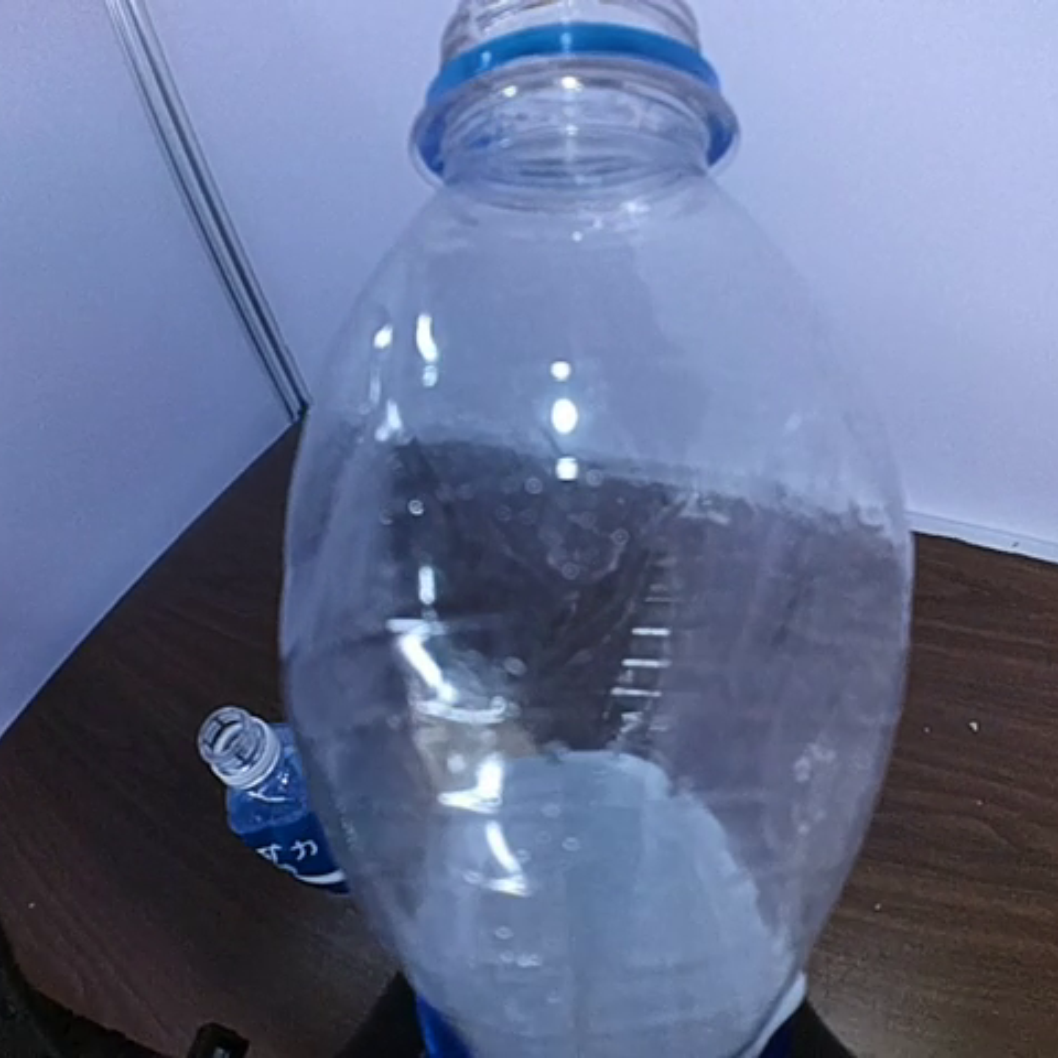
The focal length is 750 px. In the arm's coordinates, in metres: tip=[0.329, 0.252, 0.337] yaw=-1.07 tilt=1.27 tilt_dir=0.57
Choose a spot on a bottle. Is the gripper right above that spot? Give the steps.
Bottle: pixel (250, 750)
Going straight down, the gripper lands: below the picture
Gap right in the picture ≈ -0.167 m
Gap up in the picture ≈ 0.115 m
Picture right, in the arm's axes = (cos(yaw), sin(yaw)) = (cos(-1.07), sin(-1.07)) = (0.480, -0.877)
Picture up, in the arm's axes = (-sin(yaw), cos(yaw)) = (0.877, 0.480)
Move = gap right × picture right + gap up × picture up = -0.167 × (0.480, -0.877) + 0.115 × (0.877, 0.480) = (0.021, 0.202) m
New position = tip + move = (0.329, 0.252) + (0.021, 0.202) = (0.350, 0.454) m
Distance to move = √(0.021² + 0.202²) = 0.203 m
Lined up (within 0.02 m)? 0.203 ≥ 0.02, so no
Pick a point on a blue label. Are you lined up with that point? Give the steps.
Blue label: pixel (294, 847)
Going straight down, the gripper lands: below the picture
Gap right in the picture ≈ -0.167 m
Gap up in the picture ≈ 0.093 m
Picture right, in the arm's axes = (cos(yaw), sin(yaw)) = (cos(-1.07), sin(-1.07)) = (0.480, -0.877)
Picture up, in the arm's axes = (-sin(yaw), cos(yaw)) = (0.877, 0.480)
Move = gap right × picture right + gap up × picture up = -0.167 × (0.480, -0.877) + 0.093 × (0.877, 0.480) = (0.001, 0.191) m
New position = tip + move = (0.329, 0.252) + (0.001, 0.191) = (0.330, 0.443) m
Distance to move = √(0.001² + 0.191²) = 0.191 m
Lined up (within 0.02 m)? 0.191 ≥ 0.02, so no
